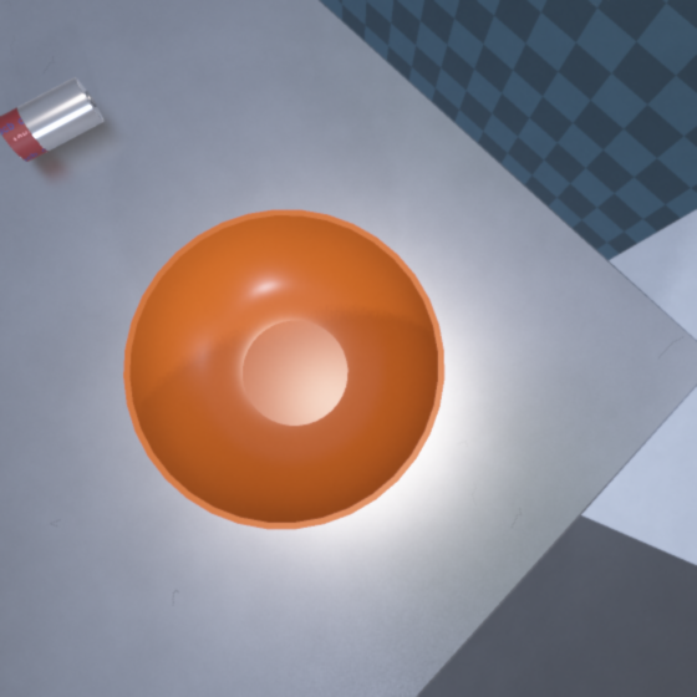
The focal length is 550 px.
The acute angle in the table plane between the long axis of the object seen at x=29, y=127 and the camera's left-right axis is 30 degrees.
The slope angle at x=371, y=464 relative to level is 61 degrees.
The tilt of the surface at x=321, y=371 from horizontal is 0 degrees.
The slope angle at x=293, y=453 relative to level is 37 degrees.
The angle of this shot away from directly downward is 7 degrees.
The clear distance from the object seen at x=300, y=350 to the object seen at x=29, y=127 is 11.5 centimetres.
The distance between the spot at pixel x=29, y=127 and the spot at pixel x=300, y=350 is 19.3 centimetres.
